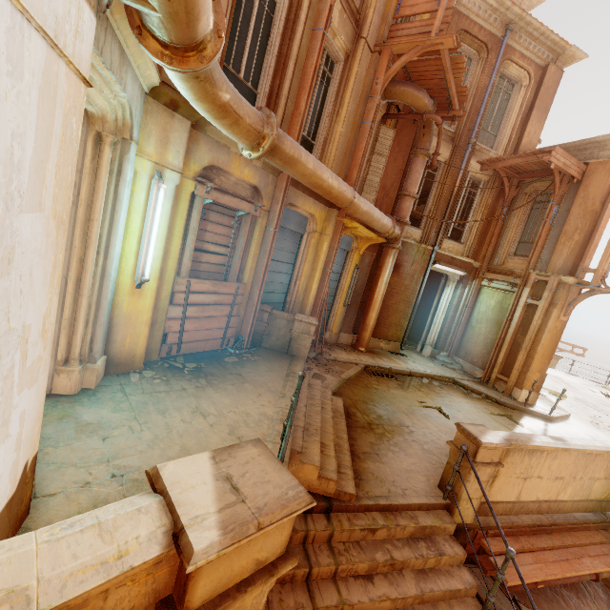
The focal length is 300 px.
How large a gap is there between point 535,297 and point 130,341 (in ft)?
41.1

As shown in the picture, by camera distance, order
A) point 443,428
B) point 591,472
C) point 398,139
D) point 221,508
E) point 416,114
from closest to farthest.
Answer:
point 221,508 → point 591,472 → point 443,428 → point 416,114 → point 398,139

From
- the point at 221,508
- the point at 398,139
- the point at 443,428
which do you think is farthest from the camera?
the point at 398,139

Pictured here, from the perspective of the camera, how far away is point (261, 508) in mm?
1564

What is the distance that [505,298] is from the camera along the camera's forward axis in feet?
39.2

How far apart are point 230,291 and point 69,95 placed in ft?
15.4

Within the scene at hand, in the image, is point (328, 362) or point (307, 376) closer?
point (307, 376)

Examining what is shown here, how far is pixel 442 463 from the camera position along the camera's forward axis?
5898 mm

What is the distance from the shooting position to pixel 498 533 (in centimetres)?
519

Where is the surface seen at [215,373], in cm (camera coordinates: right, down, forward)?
(-162, 124, 555)

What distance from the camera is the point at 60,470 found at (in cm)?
282

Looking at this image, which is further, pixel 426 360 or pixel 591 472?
pixel 426 360

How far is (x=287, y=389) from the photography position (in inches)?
220

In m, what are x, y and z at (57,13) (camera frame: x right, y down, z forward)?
(-1.18, -1.39, 1.46)

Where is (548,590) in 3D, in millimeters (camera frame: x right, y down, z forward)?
(4653, 5455, 5828)

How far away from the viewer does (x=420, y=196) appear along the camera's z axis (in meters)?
18.6

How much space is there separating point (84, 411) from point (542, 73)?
57.7 ft

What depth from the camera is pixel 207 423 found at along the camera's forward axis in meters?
4.07

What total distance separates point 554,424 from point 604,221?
22.0 ft

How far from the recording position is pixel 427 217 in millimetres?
12180

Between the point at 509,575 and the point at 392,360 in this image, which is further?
the point at 392,360

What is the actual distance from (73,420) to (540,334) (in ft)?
42.3

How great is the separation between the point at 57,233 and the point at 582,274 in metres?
13.5
